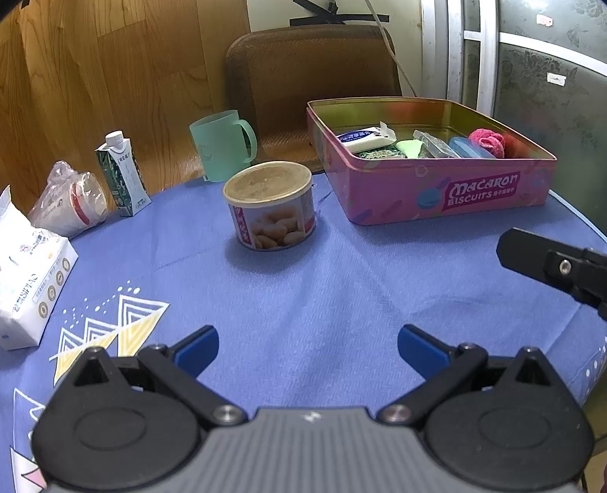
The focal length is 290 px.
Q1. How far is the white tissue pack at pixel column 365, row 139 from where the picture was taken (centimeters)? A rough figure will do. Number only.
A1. 36

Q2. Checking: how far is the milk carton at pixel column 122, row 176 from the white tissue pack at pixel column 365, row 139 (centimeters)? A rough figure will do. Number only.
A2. 35

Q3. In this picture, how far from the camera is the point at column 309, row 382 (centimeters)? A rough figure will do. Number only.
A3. 16

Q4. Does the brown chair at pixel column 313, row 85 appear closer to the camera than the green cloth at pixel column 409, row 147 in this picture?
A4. no

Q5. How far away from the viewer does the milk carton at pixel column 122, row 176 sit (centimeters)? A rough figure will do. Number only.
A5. 34

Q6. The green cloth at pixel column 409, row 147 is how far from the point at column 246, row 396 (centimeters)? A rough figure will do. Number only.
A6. 35

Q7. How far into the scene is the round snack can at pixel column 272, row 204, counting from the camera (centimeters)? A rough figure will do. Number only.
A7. 23

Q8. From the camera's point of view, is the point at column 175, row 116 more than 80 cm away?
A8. no

